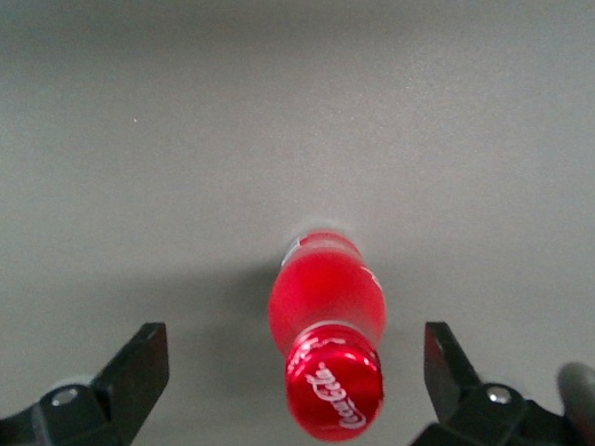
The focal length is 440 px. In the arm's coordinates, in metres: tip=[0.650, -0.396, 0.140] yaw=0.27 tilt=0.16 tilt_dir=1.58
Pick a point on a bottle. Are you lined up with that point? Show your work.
Bottle: pixel (328, 344)
Spot straight below the gripper: (291, 330)
Error right in the image ≈ 0.011 m
Error up in the image ≈ 0.010 m, after correcting for the viewing angle (in raw pixels, the point is below the landing spot)
Image right, in the arm's axes = (cos(yaw), sin(yaw)) = (cos(0.27), sin(0.27)) = (0.964, 0.267)
Image up, in the arm's axes = (-sin(yaw), cos(yaw)) = (-0.267, 0.964)
Move = error right × image right + error up × image up = 0.011 × (0.964, 0.267) + 0.010 × (-0.267, 0.964) = (0.008, 0.013) m
Goal = tip + move = (0.650, -0.396) + (0.008, 0.013) = (0.658, -0.383) m
Distance to move = √(0.008² + 0.013²) = 0.015 m
Lined up (within 0.02 m)? 0.015 < 0.02, so yes
